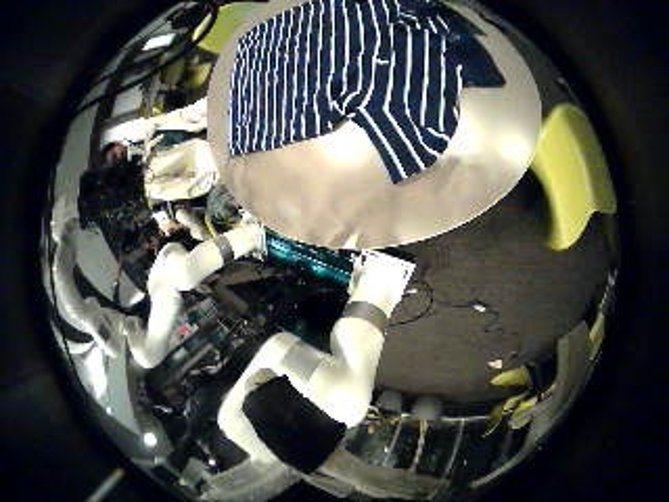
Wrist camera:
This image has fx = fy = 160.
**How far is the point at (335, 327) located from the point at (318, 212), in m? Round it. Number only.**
0.23

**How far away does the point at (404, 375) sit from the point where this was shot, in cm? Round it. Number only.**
160

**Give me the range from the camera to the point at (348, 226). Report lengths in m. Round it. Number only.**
0.31

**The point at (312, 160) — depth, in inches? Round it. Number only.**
11

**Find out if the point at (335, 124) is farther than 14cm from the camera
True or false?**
true

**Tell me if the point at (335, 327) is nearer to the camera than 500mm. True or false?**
true

